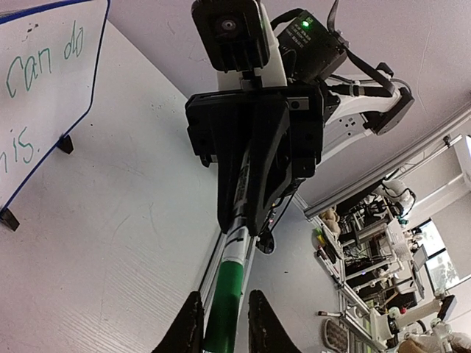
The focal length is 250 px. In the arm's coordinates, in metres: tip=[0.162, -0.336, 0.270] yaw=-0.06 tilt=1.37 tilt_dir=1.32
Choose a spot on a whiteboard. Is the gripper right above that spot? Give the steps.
Whiteboard: at (51, 40)
Where the gripper would land: (78, 333)
Gap right in the image ~ -0.193 m
Gap up in the image ~ 0.207 m
Image right, in the arm's axes = (cos(yaw), sin(yaw)) = (cos(-0.06), sin(-0.06)) = (0.998, -0.060)
Image up, in the arm's axes = (-sin(yaw), cos(yaw)) = (0.060, 0.998)
Move = gap right * image right + gap up * image up = -0.193 * (0.998, -0.060) + 0.207 * (0.060, 0.998) = (-0.180, 0.218) m
Target = tip + move = (0.162, -0.336) + (-0.180, 0.218) = (-0.018, -0.118) m
Length of the move = sqrt((-0.180)**2 + 0.218**2) = 0.283 m
Lined up (within 0.02 m)? 0.283 >= 0.02, so no
